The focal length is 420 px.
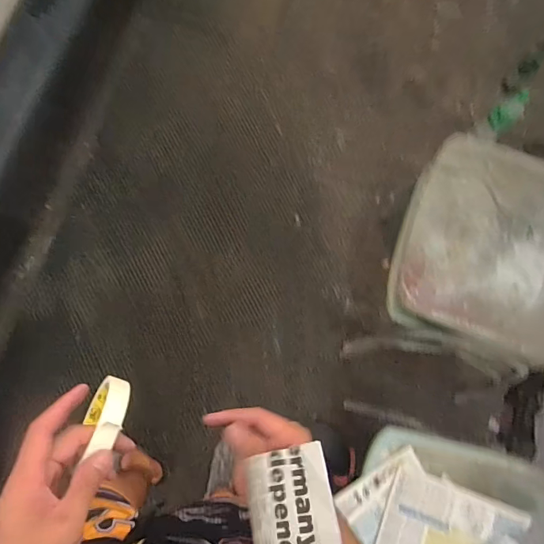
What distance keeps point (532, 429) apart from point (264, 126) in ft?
4.216

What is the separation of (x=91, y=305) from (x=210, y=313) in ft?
1.238

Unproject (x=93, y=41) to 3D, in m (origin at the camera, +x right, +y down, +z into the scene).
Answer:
(-0.582, -0.737, 1.429)

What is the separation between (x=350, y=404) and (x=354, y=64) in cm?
111.7

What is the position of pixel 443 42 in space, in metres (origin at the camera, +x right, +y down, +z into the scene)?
(0.628, -0.835, 1.704)

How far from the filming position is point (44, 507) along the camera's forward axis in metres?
0.294

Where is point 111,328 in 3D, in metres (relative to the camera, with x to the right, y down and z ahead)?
(-0.507, 0.180, 1.294)

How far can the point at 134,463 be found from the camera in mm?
1075

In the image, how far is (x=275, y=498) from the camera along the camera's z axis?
0.324 m

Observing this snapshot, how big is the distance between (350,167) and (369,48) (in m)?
0.389

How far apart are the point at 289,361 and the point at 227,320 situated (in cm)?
23.5

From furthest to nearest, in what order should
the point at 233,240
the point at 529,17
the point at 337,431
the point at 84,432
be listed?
the point at 529,17 → the point at 233,240 → the point at 337,431 → the point at 84,432

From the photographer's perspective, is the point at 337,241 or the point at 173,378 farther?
the point at 337,241

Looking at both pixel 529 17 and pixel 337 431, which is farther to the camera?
pixel 529 17

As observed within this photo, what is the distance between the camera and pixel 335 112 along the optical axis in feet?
4.878

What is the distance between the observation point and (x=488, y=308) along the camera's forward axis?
0.928 meters

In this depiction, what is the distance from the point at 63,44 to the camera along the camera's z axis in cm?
102.6

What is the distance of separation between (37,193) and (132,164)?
0.319 meters

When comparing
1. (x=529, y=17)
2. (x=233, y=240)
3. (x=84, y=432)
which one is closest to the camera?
(x=84, y=432)

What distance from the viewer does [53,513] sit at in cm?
29.6

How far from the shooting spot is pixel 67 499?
30.4cm

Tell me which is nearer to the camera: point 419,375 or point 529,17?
point 419,375

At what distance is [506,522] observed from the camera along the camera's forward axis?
0.869 metres
